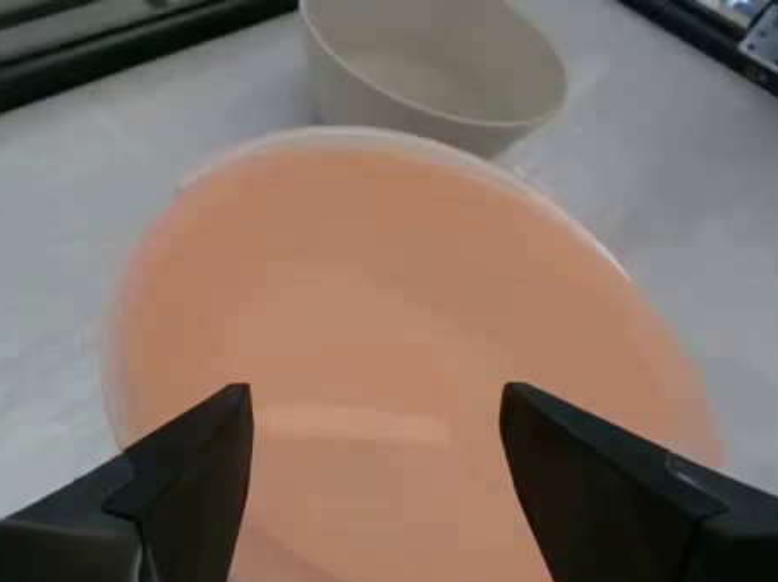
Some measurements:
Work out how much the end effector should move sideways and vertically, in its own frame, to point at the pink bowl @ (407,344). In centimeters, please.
2.4 cm right / 3.8 cm down
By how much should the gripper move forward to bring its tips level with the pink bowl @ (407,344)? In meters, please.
0.124 m
